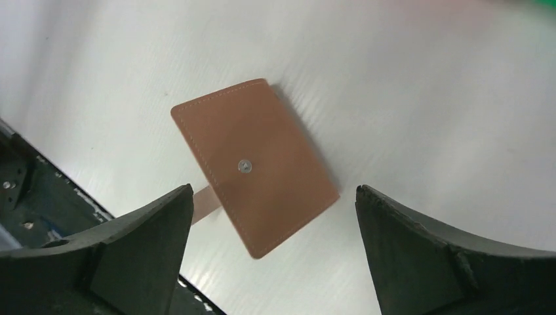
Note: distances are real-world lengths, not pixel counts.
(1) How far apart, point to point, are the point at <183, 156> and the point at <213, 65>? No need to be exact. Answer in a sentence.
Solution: Between the point at <183, 156> and the point at <213, 65>, the distance is 9 cm.
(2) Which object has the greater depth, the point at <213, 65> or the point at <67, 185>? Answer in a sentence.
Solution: For the point at <213, 65> versus the point at <67, 185>, the deeper object is the point at <67, 185>.
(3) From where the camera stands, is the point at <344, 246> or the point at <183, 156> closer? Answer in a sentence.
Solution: When the point at <344, 246> and the point at <183, 156> are compared by distance to the camera, the closer is the point at <344, 246>.
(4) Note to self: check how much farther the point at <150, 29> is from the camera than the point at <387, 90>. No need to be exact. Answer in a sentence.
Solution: How much farther the point at <150, 29> is than the point at <387, 90> from the camera: 6 cm.
